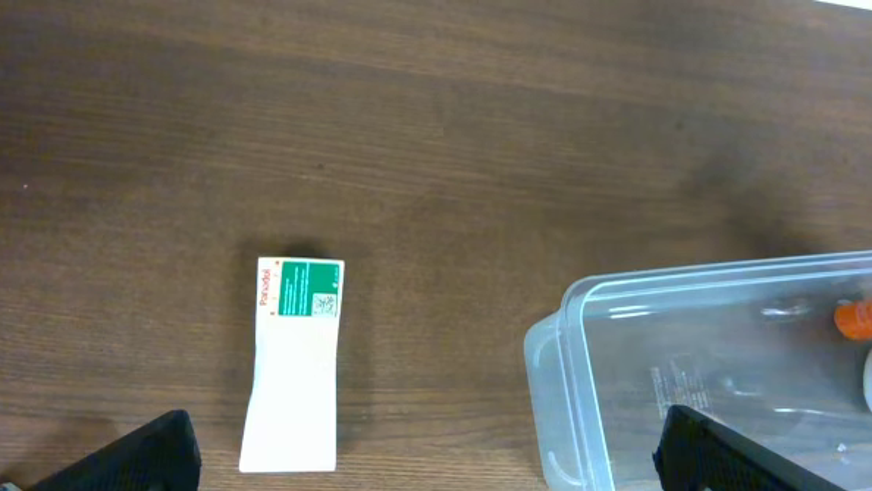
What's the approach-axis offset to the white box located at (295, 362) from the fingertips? Depth-wise, along the approach, the white box lies in front of the fingers by 5.8 inches.
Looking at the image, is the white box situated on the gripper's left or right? The white box is positioned to the gripper's left.
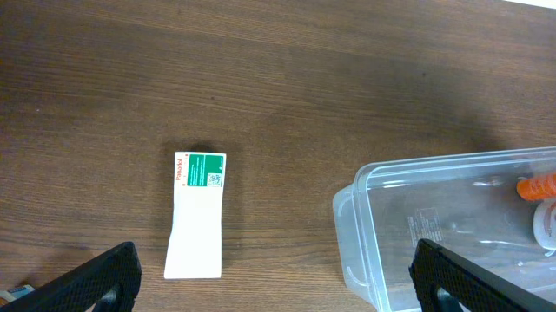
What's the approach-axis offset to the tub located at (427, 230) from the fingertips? Depth-wise, along the approach, the tub located at (427, 230) lies in front of the fingers by 7.5 inches.
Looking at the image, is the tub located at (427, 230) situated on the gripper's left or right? The tub located at (427, 230) is positioned to the gripper's right.
